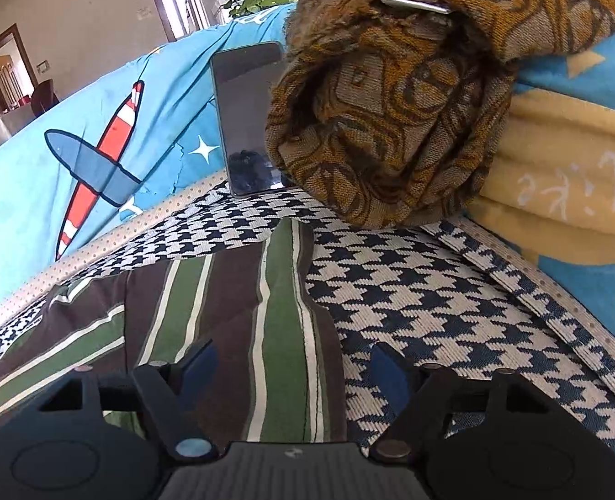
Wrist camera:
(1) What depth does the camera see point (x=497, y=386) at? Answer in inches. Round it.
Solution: 3
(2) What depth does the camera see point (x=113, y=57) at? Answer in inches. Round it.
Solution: 118
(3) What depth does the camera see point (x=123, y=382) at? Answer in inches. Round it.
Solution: 3
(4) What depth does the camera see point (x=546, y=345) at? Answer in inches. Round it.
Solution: 6
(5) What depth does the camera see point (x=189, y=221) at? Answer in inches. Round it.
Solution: 13
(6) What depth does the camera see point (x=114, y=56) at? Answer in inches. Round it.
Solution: 118
